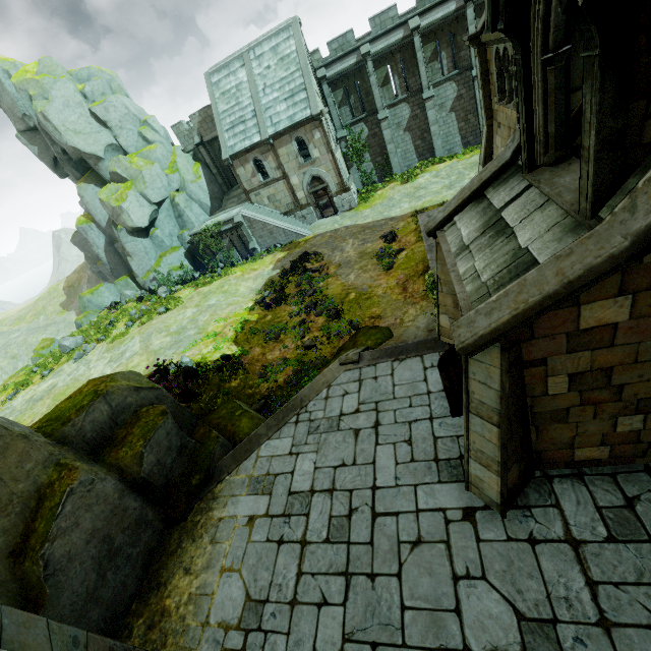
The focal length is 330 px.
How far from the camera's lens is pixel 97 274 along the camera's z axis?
171 ft

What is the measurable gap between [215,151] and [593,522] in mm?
36123

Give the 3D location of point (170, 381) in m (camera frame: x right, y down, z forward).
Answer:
(-7.10, 2.58, 14.90)

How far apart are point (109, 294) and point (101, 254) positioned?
654 centimetres

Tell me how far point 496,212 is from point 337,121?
26714mm

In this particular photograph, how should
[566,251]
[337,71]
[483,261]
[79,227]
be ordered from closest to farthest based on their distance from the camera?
[566,251] < [483,261] < [337,71] < [79,227]

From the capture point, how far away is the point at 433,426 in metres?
8.23

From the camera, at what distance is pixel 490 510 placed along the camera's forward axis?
6383 mm

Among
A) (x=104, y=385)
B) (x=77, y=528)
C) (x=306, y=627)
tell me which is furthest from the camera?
(x=104, y=385)

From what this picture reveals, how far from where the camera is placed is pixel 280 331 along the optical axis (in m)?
17.0

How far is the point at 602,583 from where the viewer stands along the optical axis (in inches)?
199

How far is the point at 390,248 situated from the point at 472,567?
16.0m

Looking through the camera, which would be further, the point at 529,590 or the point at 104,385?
the point at 104,385

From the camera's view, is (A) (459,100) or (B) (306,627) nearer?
(B) (306,627)

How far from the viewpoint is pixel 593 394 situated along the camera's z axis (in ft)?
16.7

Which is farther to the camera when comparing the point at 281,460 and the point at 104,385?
the point at 104,385

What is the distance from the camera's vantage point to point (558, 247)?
445 cm

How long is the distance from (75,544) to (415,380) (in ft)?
29.9

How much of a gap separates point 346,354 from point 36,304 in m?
73.4

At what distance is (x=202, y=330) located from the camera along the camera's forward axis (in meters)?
19.6

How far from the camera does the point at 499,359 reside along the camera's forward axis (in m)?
4.68

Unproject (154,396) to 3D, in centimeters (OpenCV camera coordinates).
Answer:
(-589, 243, 1118)

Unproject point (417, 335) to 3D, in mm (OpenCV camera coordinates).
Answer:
(3500, 367, 12375)
